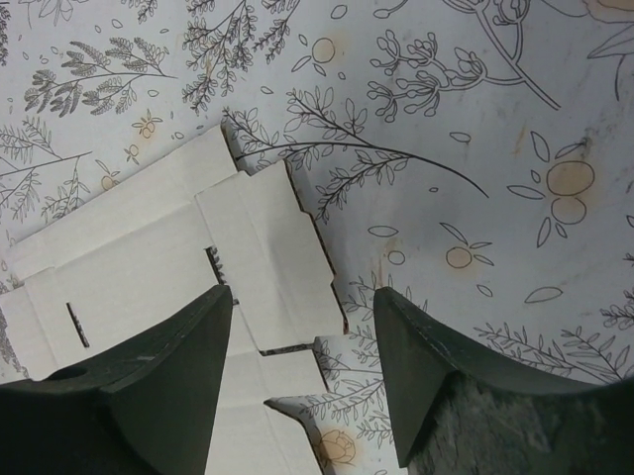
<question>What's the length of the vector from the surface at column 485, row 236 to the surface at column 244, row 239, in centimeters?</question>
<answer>roughly 9.8 cm</answer>
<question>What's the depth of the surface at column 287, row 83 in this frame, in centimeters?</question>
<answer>roughly 16.7 cm</answer>
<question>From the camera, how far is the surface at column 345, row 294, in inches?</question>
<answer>roughly 6.9 in</answer>
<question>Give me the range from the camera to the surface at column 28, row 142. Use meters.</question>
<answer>roughly 0.242 m</answer>
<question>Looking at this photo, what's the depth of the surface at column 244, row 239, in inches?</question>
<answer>roughly 7.4 in</answer>
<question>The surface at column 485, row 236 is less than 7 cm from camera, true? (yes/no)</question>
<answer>no</answer>
